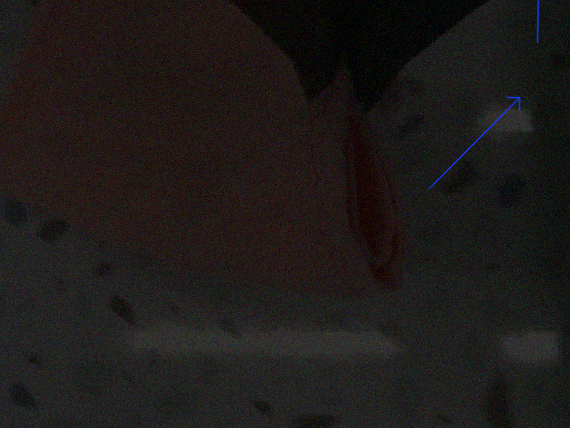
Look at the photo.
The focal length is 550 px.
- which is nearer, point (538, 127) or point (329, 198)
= point (329, 198)
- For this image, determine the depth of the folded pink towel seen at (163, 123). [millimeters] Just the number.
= 251
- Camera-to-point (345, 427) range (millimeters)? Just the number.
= 237
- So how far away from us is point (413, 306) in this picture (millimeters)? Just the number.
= 238
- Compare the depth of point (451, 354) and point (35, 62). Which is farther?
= point (35, 62)
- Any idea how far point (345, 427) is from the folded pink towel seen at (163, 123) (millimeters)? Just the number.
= 157
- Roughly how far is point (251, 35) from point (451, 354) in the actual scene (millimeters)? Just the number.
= 164
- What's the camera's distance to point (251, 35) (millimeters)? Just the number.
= 243
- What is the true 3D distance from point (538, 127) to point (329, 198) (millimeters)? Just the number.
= 154
